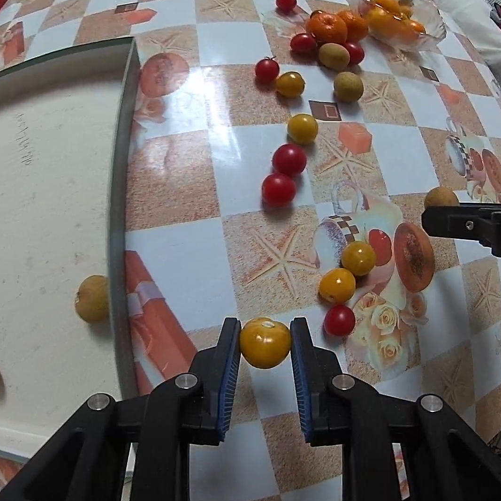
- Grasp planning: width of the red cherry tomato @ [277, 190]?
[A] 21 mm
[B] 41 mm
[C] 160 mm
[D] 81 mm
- [A] 21 mm
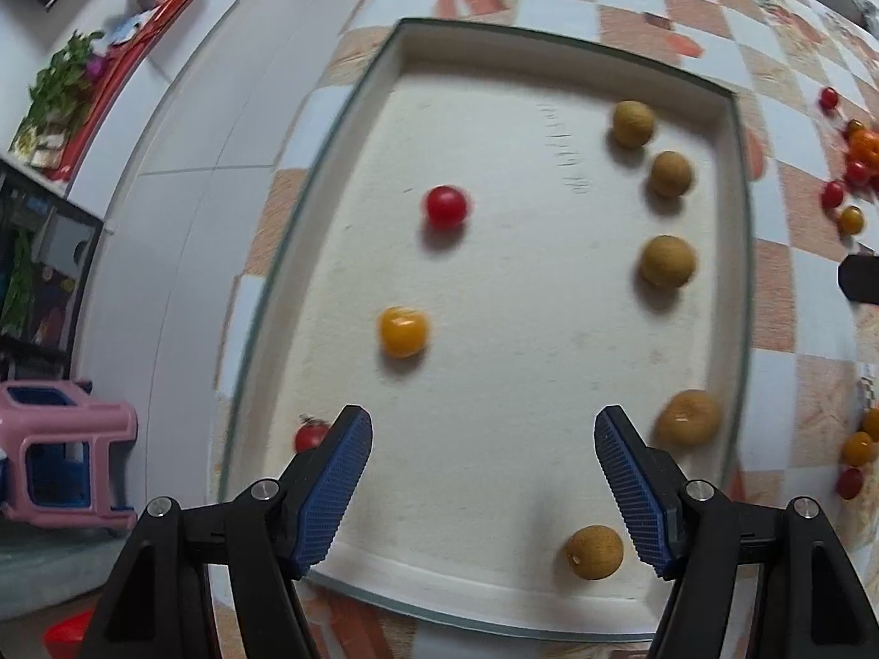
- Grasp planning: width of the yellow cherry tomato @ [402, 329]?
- 20 mm
